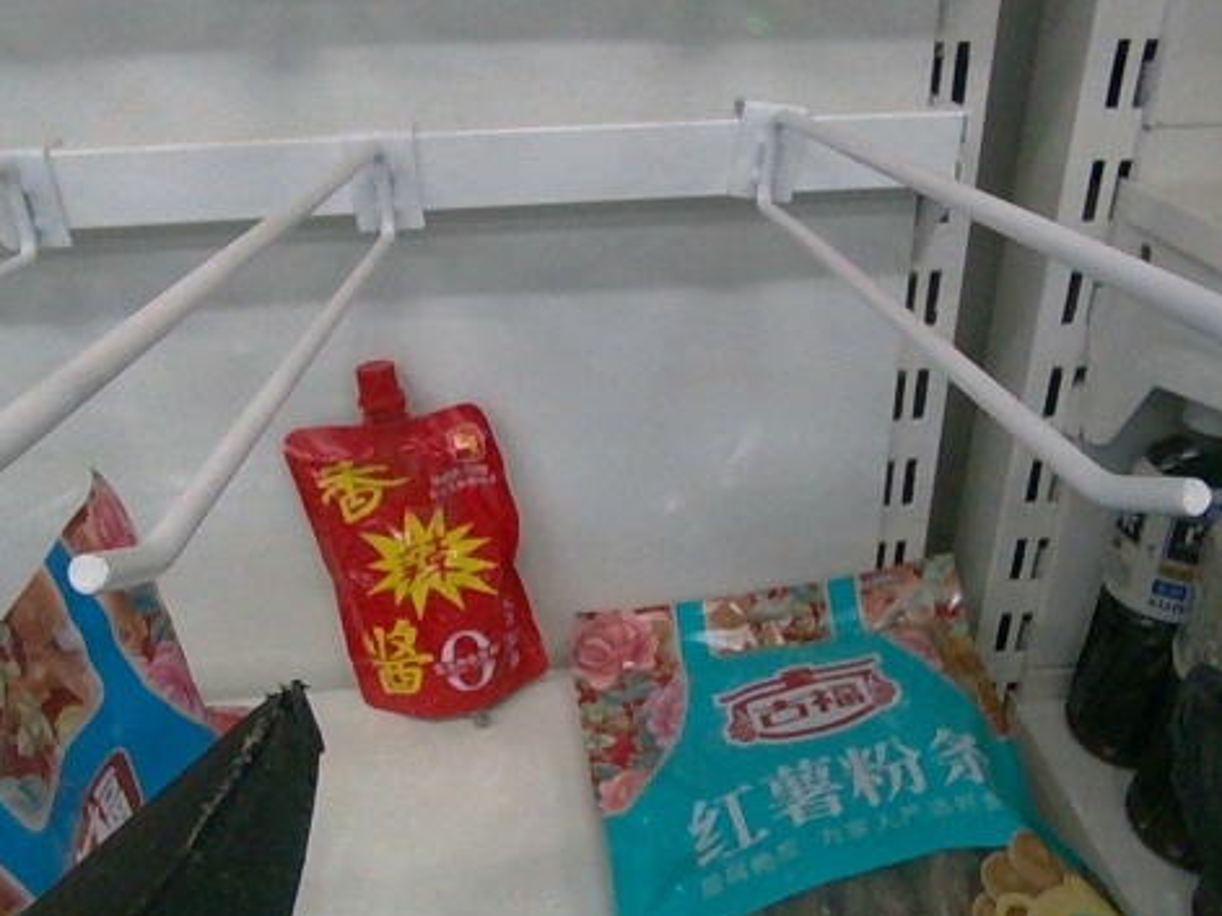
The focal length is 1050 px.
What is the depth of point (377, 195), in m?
0.381
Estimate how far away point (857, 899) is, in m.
0.366
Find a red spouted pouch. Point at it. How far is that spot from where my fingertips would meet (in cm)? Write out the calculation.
Where the fingertips would meet: pixel (738, 737), depth ≈ 10.0 cm
Red spouted pouch: pixel (411, 512), depth ≈ 47.9 cm
Ahead = object depth − fingertip depth = 47.9 − 10.0 = 37.9 cm
Right of the fingertips ≈ -11.7 cm
Down from the fingertips ≈ -1.8 cm
Distance = √(ahead² + right² + down²) = √(37.9² + (-11.7)² + (-1.8)²) = 39.7 cm
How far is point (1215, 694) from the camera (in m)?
0.094
